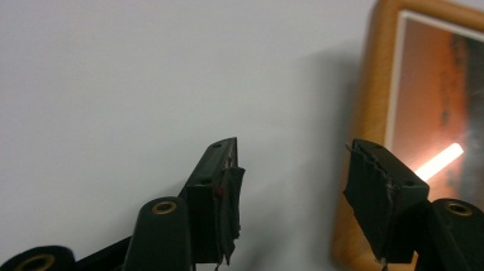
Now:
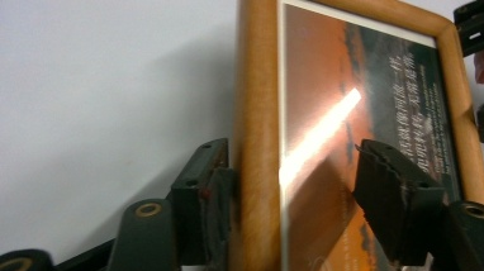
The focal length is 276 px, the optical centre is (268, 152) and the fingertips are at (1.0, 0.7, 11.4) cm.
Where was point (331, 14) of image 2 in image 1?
[443, 27]
